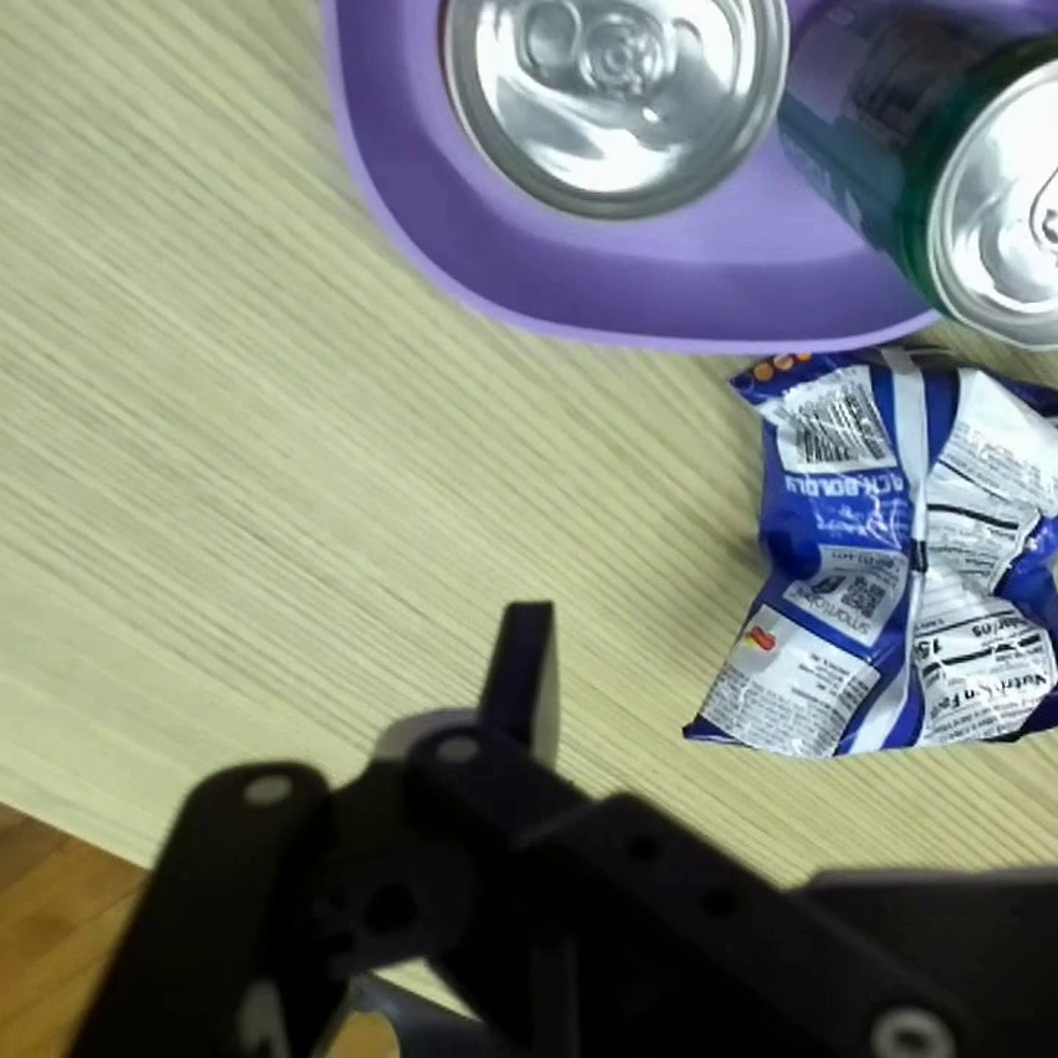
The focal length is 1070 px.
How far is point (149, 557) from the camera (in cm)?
33.3
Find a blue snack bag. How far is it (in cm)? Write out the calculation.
Location: (938, 468)
Opposite edges: (903, 746), (955, 372)
Apparent size = √((955 − 903)² + (746 − 372)²) = 378 px
Actual size ≈ 10.8 cm
Depth = focal length × actual size ÷ apparent size = 1070 × 10.8 ÷ 378 = 30.6 cm
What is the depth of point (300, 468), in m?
0.322
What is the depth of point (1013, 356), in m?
0.332
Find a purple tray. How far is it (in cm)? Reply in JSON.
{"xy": [742, 274], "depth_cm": 30.1}
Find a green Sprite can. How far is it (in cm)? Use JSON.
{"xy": [997, 141], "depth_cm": 18.6}
